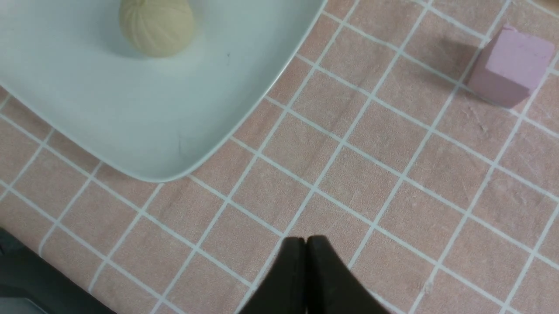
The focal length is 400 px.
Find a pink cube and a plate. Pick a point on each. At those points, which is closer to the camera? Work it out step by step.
Pink cube: at (517, 53), depth ~ 25.2 cm
Plate: at (150, 111), depth ~ 29.4 cm
Depths: 25.2 < 29.4
Closer: pink cube
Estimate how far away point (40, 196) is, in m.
0.293
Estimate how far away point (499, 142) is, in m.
0.277
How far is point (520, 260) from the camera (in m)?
0.262
